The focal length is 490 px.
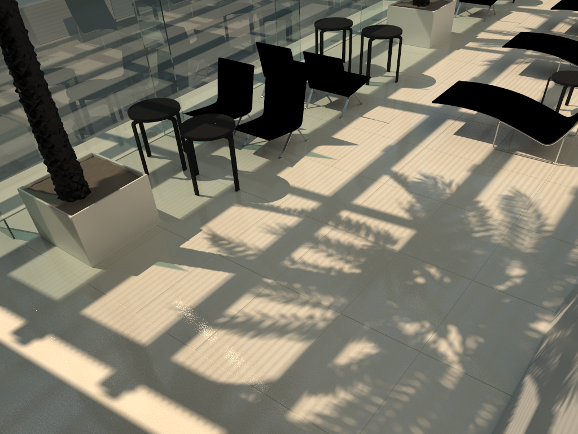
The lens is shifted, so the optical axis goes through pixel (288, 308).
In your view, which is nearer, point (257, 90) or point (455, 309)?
point (455, 309)

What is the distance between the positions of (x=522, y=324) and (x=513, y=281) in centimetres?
59

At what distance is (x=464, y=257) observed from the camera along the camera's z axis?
5168 millimetres

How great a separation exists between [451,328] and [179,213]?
3.46 m

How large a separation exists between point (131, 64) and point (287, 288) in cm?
410

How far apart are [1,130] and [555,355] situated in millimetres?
6107

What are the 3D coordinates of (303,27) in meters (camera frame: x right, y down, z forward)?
(0.28, -5.20, 9.13)

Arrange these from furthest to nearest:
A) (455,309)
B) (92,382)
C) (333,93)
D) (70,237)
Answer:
(333,93) → (70,237) → (455,309) → (92,382)

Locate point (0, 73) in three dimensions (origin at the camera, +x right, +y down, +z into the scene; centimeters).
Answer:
(-317, -259, 542)

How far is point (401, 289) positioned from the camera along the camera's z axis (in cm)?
486

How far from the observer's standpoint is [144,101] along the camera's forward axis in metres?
6.57

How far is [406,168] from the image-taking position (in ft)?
21.4

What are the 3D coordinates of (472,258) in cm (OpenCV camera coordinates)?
(192, -52, 515)

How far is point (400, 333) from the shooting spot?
4456 mm

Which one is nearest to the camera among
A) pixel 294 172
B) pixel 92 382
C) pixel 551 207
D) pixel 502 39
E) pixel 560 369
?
pixel 560 369

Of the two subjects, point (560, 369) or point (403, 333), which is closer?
point (560, 369)

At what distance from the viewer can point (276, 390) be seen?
4076 millimetres

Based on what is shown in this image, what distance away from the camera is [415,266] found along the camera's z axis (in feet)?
16.7

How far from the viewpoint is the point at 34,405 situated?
4.08m

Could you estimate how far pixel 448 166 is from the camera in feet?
21.3

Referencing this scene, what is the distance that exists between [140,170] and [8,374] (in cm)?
355

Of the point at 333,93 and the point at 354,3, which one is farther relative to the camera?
the point at 354,3

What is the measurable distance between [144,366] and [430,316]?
2646 mm
